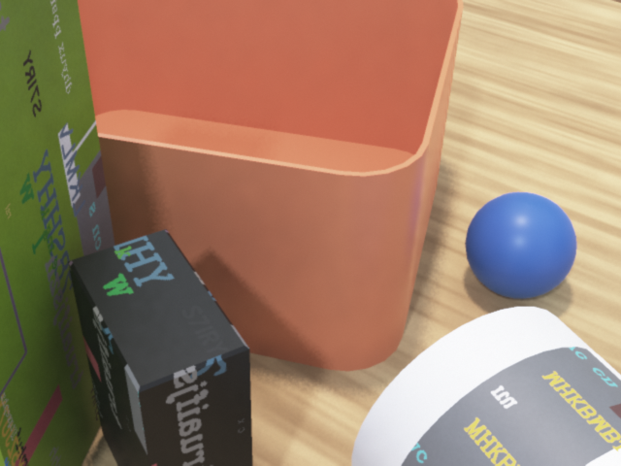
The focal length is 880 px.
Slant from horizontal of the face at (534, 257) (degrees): 63°
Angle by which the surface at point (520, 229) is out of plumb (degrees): 54°
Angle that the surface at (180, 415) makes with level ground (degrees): 90°
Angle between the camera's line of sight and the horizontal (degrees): 40°
